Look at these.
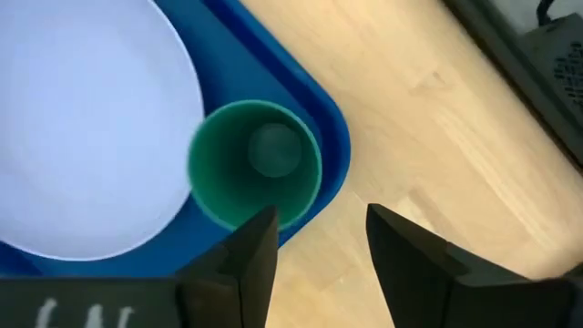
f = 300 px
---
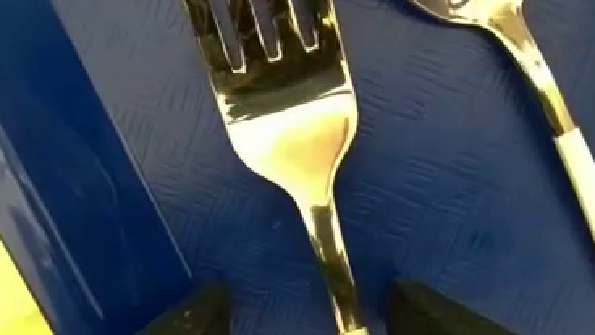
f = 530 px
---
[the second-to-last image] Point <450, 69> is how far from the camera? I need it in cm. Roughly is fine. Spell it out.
Twenty-four centimetres
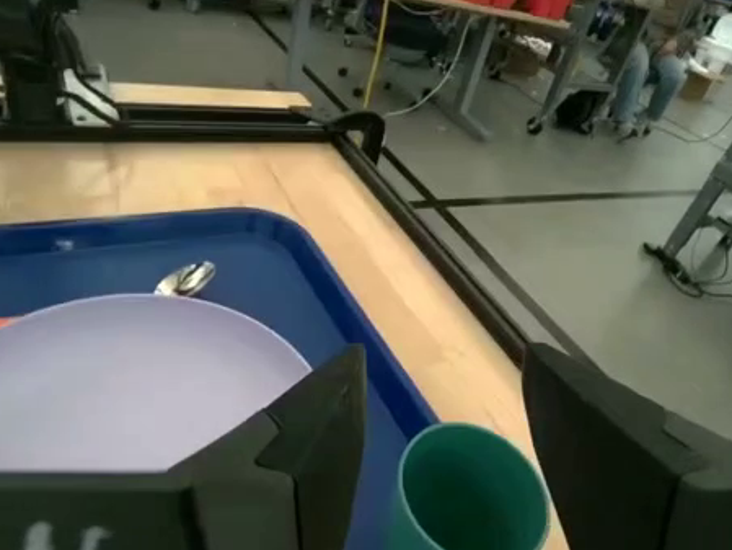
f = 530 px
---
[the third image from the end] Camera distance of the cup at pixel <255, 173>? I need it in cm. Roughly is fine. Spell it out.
Twenty-six centimetres
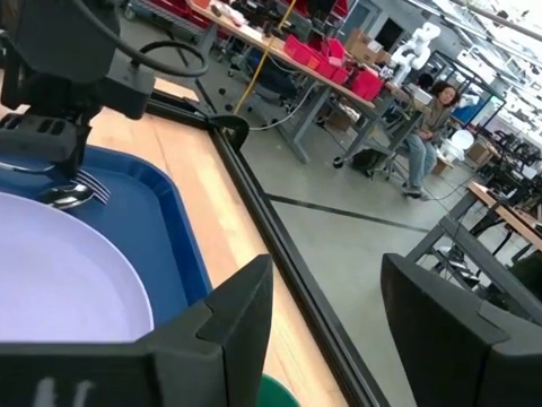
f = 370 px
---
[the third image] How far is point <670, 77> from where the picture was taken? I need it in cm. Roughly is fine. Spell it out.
Three hundred fifty-five centimetres
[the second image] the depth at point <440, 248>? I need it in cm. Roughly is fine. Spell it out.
Eleven centimetres
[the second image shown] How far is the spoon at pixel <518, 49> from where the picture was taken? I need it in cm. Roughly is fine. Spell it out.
Ten centimetres
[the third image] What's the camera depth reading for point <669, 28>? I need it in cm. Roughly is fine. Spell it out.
Three hundred thirty-three centimetres
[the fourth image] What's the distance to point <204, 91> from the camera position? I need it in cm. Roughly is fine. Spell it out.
Three hundred thirty-nine centimetres
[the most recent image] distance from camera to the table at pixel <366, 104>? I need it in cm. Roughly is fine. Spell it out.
Three hundred twenty-three centimetres
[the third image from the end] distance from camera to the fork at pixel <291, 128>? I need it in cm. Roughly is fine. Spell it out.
Ten centimetres
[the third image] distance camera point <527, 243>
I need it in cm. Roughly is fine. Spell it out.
Two hundred forty centimetres
